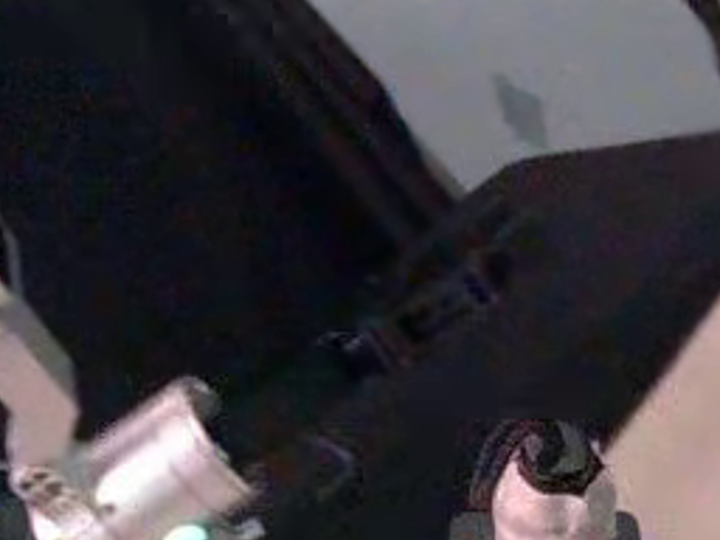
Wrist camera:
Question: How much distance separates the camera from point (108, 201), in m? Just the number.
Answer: 0.986

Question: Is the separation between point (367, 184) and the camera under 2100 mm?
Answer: yes

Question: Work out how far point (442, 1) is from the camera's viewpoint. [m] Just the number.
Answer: 0.861

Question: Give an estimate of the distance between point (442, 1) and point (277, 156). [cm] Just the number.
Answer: 25.9

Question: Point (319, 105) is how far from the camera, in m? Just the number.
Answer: 1.054

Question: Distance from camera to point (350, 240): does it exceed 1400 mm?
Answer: no

